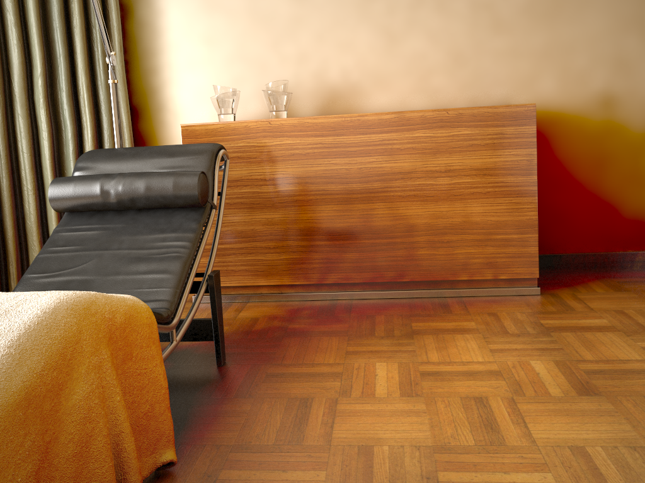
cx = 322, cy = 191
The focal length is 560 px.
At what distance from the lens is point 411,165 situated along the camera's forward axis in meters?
2.61

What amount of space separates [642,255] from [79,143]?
9.92ft

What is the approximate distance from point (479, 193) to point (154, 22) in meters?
1.99

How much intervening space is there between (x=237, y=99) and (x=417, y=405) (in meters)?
1.75

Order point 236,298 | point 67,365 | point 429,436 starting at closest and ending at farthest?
point 67,365 → point 429,436 → point 236,298

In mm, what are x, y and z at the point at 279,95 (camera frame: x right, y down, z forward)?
(-209, -470, 2733)

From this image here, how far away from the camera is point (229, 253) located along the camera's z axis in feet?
9.00

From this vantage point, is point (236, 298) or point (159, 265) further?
point (236, 298)

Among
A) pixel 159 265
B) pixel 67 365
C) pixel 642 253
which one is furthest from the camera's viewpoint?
pixel 642 253

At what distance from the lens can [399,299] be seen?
268 centimetres

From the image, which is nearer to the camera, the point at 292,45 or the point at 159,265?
the point at 159,265

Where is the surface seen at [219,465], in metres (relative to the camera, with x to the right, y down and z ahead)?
(-0.26, 0.68, 1.38)

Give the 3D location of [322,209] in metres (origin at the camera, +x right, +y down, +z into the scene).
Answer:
(0.00, 0.09, 2.68)

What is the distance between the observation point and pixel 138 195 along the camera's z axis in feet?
6.42

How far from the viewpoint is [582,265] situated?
9.86 feet

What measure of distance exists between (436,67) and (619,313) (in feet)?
4.88

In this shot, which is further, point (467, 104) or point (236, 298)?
point (467, 104)

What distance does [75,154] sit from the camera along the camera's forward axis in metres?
2.79

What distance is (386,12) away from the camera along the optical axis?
117 inches

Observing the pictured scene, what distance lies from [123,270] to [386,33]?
1.90m

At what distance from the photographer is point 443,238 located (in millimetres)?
2632

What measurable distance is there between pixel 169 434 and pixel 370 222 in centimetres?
149

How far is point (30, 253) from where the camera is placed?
9.06ft
